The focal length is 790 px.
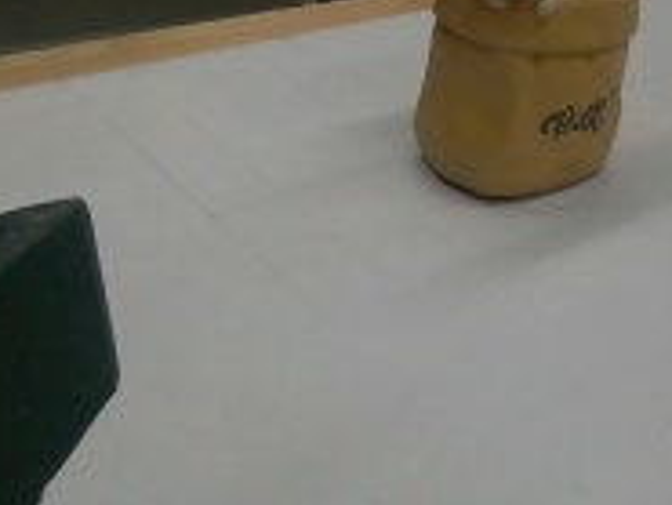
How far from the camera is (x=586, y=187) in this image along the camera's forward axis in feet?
1.029

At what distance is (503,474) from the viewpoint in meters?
0.193

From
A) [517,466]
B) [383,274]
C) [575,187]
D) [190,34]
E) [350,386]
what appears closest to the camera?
[517,466]

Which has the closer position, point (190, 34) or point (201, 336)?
point (201, 336)

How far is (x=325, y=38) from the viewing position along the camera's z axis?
1.490ft

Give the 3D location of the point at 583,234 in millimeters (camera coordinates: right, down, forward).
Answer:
(92, -7, 284)

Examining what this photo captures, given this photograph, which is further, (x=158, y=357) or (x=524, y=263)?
(x=524, y=263)

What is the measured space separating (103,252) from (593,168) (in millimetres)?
188

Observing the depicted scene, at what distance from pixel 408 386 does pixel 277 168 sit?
0.446 ft

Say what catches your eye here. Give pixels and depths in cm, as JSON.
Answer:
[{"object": "holder", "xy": [528, 74], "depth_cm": 27.5}]

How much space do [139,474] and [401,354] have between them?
0.078 meters

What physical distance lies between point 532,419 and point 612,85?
0.149 meters

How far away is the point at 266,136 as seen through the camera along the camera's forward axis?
35.3cm

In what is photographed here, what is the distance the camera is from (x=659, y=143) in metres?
0.348

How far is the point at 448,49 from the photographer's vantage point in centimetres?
29.2

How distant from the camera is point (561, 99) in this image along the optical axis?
282mm

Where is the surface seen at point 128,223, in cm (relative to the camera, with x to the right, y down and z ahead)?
(-7.1, -1.0, 29.2)

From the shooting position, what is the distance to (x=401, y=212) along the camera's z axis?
0.298 metres
